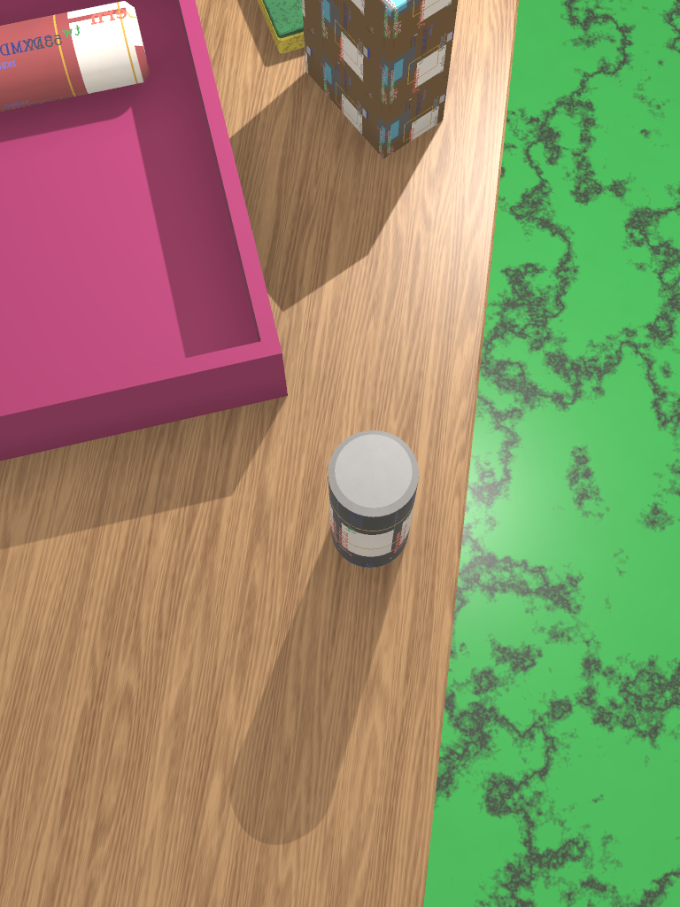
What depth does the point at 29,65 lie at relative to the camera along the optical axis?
86.7 cm

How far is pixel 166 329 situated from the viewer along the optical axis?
85.4 cm

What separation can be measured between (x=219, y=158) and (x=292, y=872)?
47.9 centimetres

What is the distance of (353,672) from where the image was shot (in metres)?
0.775

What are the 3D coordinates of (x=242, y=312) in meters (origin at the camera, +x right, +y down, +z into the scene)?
(-0.072, -0.103, 0.858)

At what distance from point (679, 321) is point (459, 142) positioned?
34.75 inches

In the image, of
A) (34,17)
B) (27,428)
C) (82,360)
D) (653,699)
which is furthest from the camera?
(653,699)

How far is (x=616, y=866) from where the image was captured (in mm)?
1452

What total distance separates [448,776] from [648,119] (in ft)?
3.396

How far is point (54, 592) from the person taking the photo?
2.605 feet

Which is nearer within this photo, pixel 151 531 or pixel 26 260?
pixel 151 531

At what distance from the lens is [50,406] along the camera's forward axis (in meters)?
0.761

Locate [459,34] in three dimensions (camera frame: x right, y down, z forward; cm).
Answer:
(9.6, -33.7, 94.1)

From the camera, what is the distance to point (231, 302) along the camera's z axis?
0.861 metres

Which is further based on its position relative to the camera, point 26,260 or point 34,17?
point 34,17

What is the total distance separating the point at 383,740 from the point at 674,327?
1.099m

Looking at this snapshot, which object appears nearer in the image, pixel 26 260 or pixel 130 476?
pixel 130 476

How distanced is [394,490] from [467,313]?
23.0cm

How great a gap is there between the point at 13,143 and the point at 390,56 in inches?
12.25

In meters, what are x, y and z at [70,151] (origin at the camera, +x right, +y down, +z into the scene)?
(-0.208, -0.233, 0.904)

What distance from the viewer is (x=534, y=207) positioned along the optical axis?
175.7 cm

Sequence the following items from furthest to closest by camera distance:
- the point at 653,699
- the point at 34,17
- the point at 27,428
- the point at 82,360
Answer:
the point at 653,699 > the point at 34,17 > the point at 82,360 > the point at 27,428

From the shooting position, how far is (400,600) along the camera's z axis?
2.593ft
